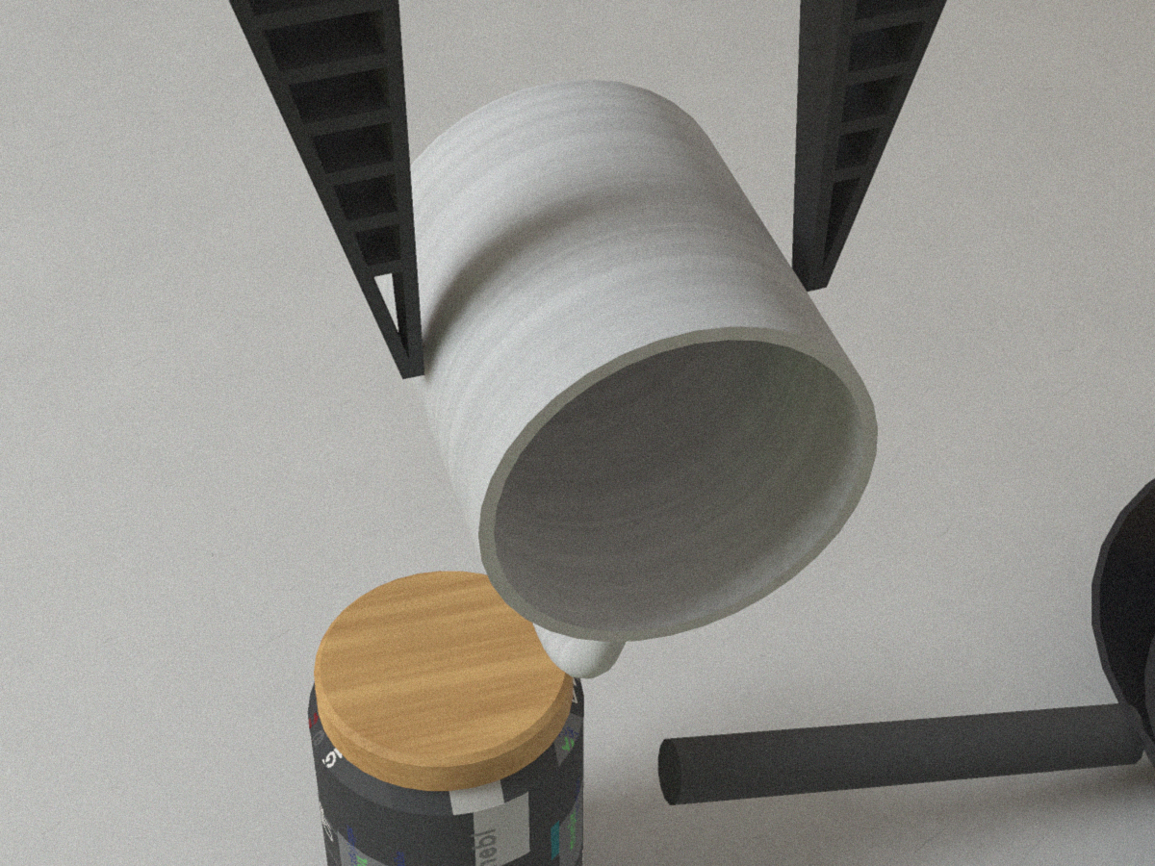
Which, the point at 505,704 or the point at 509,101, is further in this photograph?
the point at 505,704

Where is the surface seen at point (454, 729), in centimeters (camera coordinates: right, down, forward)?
(-3.5, 8.5, 58.3)

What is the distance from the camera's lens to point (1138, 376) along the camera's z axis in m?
0.91

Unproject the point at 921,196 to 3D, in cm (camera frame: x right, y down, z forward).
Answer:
(17.1, -11.7, 100.9)

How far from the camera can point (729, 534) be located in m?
0.42

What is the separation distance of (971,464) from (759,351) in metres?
0.45

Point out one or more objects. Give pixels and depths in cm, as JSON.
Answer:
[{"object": "jar", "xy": [445, 731], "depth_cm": 58.3}]

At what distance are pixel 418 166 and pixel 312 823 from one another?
0.37 metres

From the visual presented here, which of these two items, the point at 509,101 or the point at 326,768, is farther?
the point at 326,768

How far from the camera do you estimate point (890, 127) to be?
0.38m

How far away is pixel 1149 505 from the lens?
0.79 metres

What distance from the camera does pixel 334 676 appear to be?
59.8 cm

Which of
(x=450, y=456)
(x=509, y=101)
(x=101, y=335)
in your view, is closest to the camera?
(x=450, y=456)

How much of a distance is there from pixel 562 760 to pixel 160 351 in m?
0.39

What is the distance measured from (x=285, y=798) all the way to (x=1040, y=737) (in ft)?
0.88

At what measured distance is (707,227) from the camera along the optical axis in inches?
15.04

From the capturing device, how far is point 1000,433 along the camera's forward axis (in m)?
0.88

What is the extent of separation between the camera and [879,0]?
0.37 metres
